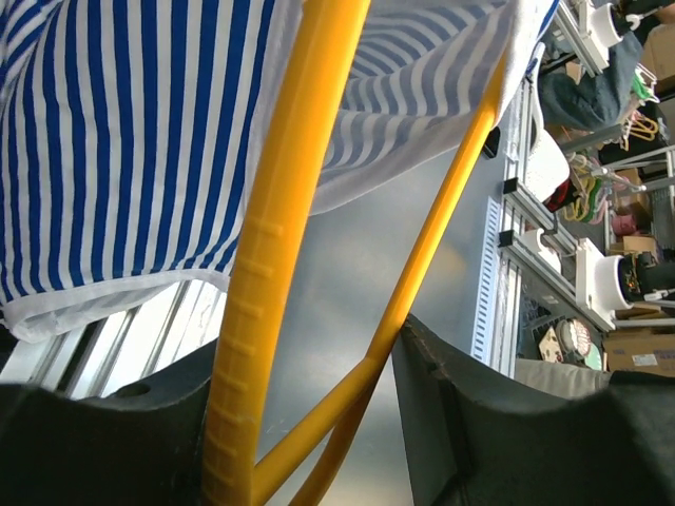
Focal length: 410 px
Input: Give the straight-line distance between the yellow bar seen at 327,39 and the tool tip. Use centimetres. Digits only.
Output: 10.3
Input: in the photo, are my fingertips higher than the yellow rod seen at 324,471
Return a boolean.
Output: true
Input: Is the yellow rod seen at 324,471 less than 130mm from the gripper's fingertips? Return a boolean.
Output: true
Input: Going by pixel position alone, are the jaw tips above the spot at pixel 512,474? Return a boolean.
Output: true
